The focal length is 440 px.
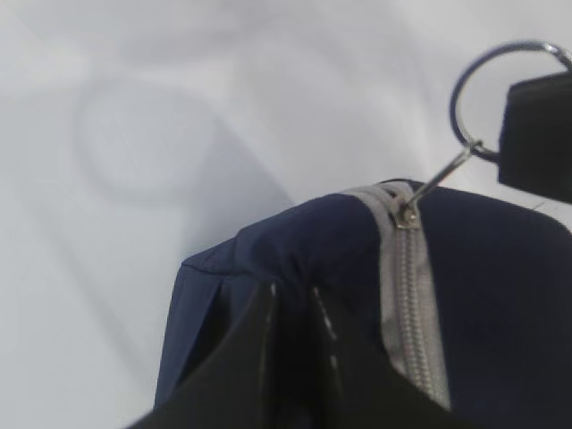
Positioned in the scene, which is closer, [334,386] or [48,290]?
[334,386]

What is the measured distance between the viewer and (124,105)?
29.4cm

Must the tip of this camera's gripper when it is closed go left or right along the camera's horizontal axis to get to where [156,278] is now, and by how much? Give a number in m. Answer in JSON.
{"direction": "left", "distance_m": 0.083}

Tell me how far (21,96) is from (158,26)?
10.2 cm

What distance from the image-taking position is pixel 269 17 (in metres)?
0.331

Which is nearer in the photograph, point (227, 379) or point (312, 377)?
point (227, 379)

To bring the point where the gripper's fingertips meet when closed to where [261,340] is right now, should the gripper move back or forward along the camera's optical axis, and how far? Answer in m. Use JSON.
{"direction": "back", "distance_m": 0.033}

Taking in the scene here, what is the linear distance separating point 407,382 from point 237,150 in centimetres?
24.1

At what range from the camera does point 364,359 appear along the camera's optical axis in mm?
80

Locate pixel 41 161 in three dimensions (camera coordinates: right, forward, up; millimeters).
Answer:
(-153, 277, 24)

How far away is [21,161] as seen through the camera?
27.5 cm

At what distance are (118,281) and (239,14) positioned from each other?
0.207 m

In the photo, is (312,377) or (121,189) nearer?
(312,377)

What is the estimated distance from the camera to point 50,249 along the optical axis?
26.7 centimetres

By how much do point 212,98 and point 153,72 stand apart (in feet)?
0.142

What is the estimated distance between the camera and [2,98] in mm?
282

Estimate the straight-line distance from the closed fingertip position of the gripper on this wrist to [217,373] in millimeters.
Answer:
47

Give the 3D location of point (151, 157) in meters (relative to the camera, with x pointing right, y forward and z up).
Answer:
(-0.088, 0.289, 0.028)

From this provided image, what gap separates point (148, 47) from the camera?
1.009 feet

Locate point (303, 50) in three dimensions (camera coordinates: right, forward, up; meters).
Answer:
(0.013, 0.328, 0.111)

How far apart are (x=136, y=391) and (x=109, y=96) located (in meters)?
0.186

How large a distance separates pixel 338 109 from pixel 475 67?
0.121 m

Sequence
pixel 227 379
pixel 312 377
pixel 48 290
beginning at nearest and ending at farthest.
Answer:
1. pixel 227 379
2. pixel 312 377
3. pixel 48 290

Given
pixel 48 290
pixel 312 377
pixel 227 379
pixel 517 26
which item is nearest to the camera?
pixel 227 379

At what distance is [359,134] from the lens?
319mm

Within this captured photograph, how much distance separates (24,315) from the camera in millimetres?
258

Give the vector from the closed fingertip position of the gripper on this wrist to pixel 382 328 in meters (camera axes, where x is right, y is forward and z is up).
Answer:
(0.024, 0.002, 0.000)
